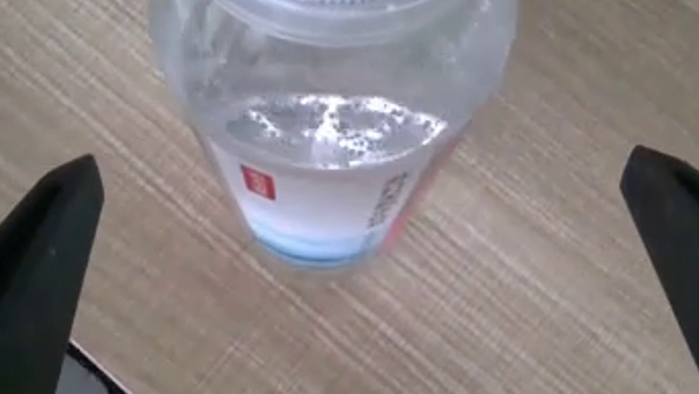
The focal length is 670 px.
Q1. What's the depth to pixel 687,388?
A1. 25.3 centimeters

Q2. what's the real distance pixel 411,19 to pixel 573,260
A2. 20.5 centimeters

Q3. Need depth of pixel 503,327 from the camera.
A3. 25.3 centimeters

